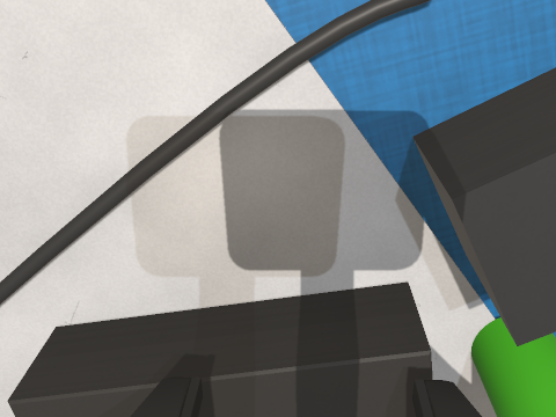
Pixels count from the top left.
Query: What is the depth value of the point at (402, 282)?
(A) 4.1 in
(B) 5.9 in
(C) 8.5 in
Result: (B) 5.9 in
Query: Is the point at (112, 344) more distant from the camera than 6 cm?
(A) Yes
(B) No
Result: (A) Yes
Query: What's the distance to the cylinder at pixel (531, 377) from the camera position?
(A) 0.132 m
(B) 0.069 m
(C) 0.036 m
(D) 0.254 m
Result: (A) 0.132 m
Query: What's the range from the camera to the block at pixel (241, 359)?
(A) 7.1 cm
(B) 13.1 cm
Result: (B) 13.1 cm
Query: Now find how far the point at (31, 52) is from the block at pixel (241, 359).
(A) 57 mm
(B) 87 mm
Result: (B) 87 mm
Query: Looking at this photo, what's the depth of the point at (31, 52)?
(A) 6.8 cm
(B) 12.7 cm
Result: (B) 12.7 cm
